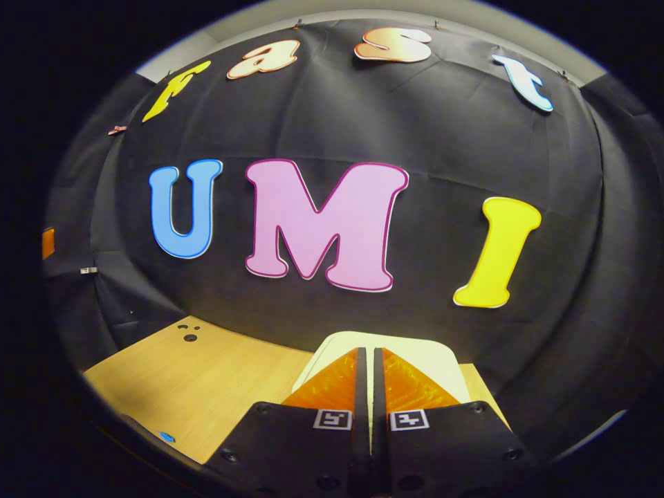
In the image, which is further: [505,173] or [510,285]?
[510,285]

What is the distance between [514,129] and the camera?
0.301m

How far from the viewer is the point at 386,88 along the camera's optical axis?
1.160ft

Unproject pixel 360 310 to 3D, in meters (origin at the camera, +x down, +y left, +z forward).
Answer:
(0.165, -0.065, 0.505)

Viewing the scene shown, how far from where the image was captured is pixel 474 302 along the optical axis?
0.434 meters

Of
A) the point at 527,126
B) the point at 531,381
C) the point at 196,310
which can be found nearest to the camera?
the point at 527,126

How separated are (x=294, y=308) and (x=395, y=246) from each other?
1.029 feet

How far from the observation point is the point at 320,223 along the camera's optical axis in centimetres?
45.0

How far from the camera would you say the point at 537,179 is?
314 millimetres

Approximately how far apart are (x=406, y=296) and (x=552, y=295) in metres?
0.453

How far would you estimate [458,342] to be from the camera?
48.4cm

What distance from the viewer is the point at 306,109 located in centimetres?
39.7

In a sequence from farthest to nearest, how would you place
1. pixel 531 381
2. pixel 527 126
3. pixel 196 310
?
pixel 196 310, pixel 531 381, pixel 527 126

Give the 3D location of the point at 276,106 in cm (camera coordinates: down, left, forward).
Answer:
(-37.4, 14.9, 40.6)

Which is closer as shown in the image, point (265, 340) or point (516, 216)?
point (516, 216)

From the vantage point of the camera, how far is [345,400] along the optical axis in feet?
0.255

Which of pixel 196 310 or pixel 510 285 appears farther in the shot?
pixel 196 310

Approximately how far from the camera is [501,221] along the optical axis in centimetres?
36.3

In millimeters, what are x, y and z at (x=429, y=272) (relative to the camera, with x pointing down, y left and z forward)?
(58, -206, 438)

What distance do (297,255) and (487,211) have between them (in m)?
0.424

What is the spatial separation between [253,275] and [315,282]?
167 mm

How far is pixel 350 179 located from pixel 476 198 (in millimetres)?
262

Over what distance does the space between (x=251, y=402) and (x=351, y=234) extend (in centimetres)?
52.2
